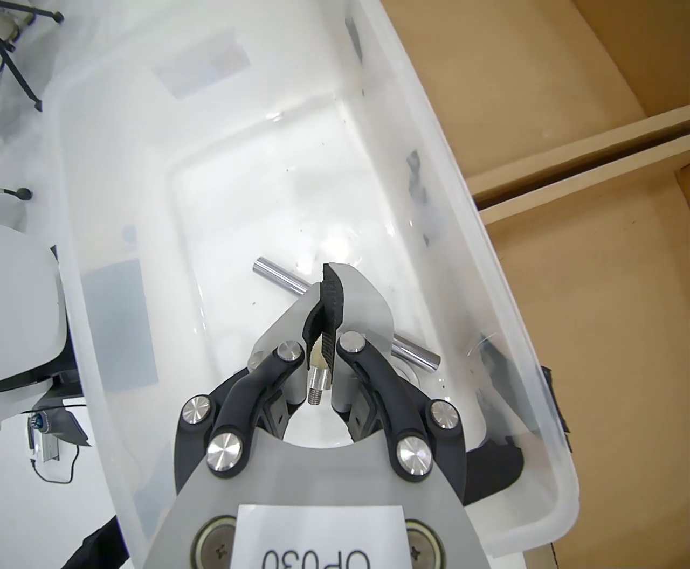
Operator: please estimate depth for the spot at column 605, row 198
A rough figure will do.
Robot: Around 18 cm
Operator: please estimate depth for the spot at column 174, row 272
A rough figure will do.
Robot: Around 23 cm
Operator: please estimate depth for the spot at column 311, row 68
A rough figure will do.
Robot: Around 22 cm
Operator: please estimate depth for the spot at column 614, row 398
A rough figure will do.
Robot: Around 17 cm
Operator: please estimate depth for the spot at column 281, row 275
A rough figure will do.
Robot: Around 21 cm
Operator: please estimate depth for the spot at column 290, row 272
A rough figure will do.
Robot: Around 21 cm
